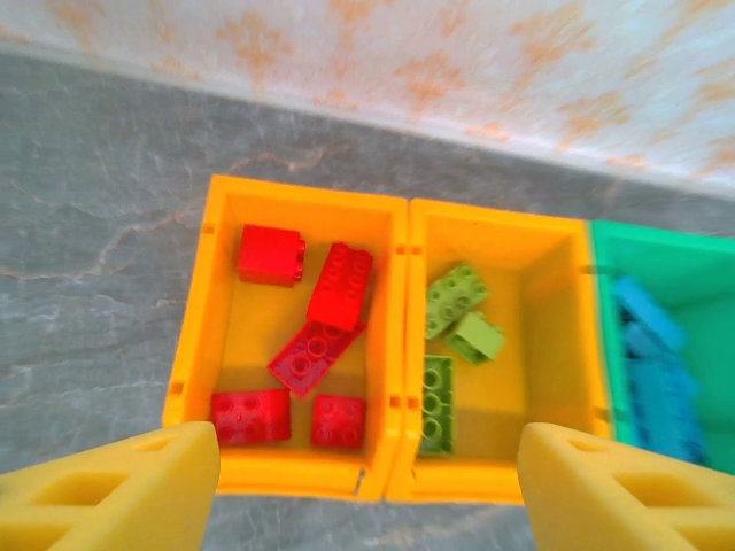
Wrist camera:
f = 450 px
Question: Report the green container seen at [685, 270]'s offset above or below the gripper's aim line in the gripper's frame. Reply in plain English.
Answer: The up/down move of the end effector in its own frame that lines it up with the green container seen at [685, 270] is 6.8 centimeters down.

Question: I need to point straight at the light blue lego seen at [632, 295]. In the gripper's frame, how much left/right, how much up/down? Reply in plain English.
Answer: The sideways and vertical offset from the gripper's axis to the light blue lego seen at [632, 295] is 19.7 centimeters right and 8.6 centimeters down.

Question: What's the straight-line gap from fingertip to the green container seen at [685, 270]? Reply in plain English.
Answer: The green container seen at [685, 270] lies roughly 33.7 centimeters from the fingertips.

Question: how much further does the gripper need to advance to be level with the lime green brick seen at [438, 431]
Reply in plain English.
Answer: Moving straight along its axis, the tool tip reaches the level of the lime green brick seen at [438, 431] after 15.1 centimeters.

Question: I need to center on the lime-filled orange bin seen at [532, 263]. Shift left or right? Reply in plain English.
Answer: Relative to my fingers, the lime-filled orange bin seen at [532, 263] is on my right.

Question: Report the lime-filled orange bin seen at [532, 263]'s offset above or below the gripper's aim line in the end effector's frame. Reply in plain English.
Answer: For the arm to point straight at the lime-filled orange bin seen at [532, 263], its up/down shift in the tool frame is 6.7 centimeters down.

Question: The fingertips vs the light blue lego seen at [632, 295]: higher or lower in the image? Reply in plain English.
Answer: The fingertips are lower in the image.

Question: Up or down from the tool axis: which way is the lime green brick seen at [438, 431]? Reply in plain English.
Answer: For pointing at the lime green brick seen at [438, 431], the required vertical shift in gripper coordinates is down.

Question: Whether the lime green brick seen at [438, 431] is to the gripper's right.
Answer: yes

